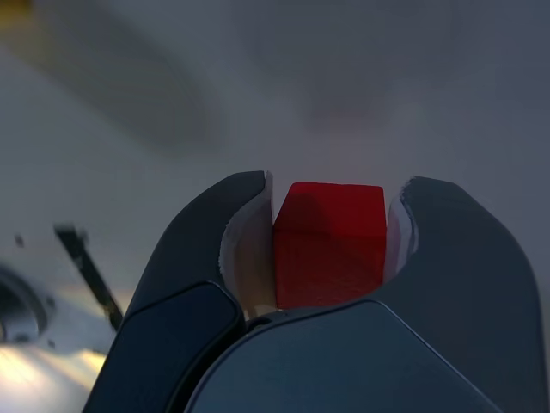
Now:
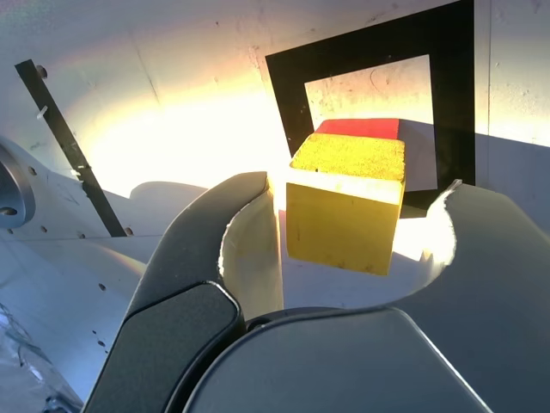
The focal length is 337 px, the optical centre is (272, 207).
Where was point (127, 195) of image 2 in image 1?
hidden
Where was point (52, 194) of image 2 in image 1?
[70, 322]
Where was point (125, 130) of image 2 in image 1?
hidden
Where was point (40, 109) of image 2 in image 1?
[73, 263]
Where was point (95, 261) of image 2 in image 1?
hidden
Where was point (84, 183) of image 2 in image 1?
[110, 320]
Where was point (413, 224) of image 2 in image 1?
hidden
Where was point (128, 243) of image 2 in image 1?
hidden
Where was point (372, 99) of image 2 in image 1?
hidden
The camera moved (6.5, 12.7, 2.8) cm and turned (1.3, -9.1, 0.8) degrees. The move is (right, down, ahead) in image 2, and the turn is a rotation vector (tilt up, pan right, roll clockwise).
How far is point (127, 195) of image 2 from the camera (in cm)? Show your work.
Same point in image 1: hidden, so can't triangulate
Depth by eye: about 26.8 cm
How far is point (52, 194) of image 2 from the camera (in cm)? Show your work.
Same point in image 1: (70, 322)
Lens distortion: small
Corrected for the turn = (70, 322) rotated by (-1.3, 9.1, -0.8) degrees = (137, 324)
Disparity in y = 324 - 194 = 130 px
Pixels from centre = 324 - 207 = 117 px
Depth = (focal length * move down - pixels from centre * move ahead) / disparity = (337 * 12.7 - 117 * 2.8) / 130 = (4279.9 - 327.6) / 130 = 3952.3 / 130 = 30.4 cm
